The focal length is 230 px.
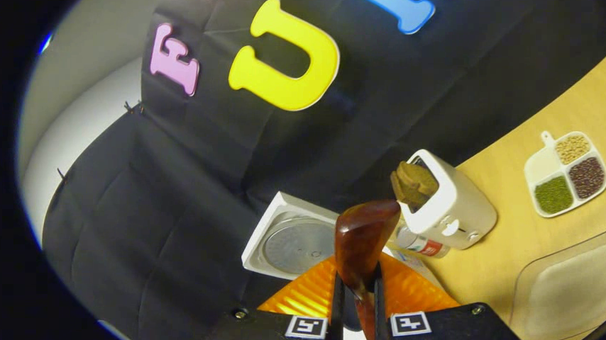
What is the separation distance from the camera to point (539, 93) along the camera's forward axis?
305 millimetres

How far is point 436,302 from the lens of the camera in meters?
0.071

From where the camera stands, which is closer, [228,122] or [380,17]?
[380,17]

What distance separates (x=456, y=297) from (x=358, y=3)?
0.752 meters

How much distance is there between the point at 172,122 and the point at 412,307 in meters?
1.118

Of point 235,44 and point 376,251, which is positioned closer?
point 376,251

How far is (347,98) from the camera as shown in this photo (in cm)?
55.9

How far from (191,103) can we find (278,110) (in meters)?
0.406

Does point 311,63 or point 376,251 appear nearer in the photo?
point 376,251

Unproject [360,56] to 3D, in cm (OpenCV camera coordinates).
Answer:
(12.1, -30.4, 46.6)

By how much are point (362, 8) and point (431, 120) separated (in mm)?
370

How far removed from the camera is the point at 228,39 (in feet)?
1.817

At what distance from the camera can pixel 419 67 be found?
0.430 m

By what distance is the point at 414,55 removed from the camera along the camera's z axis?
0.413m

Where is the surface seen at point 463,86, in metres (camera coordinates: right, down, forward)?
(0.371, -0.227, 0.412)

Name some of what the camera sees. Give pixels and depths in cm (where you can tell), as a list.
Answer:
- holder (458, 207): 29.7 cm
- lid (288, 246): 43.4 cm
- clear tray (581, 287)
- small bottle (414, 244): 39.2 cm
- wooden spoon (361, 238): 8.5 cm

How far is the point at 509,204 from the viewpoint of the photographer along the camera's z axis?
0.315m

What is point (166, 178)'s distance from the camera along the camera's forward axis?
0.908 metres
